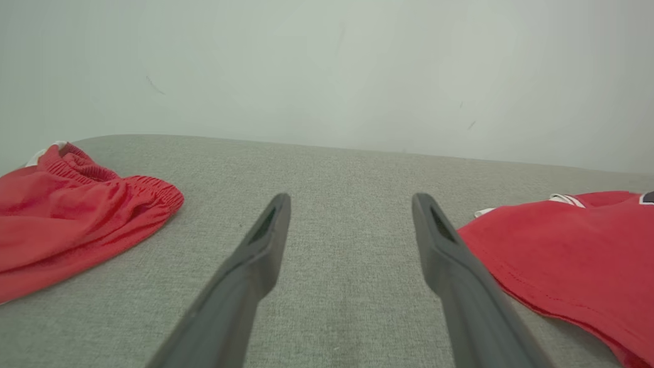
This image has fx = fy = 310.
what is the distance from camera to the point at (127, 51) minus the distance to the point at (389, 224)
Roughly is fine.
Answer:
In this image, the point at (127, 51) is behind the point at (389, 224) by roughly 9 in.
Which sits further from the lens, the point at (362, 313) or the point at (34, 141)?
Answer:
Comparing how far the point at (34, 141) and the point at (362, 313) are from the camera, the farther is the point at (34, 141).
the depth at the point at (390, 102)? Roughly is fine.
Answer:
The point at (390, 102) is at a depth of 21 in.
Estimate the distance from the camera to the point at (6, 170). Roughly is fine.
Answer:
The point at (6, 170) has a depth from the camera of 24 in.
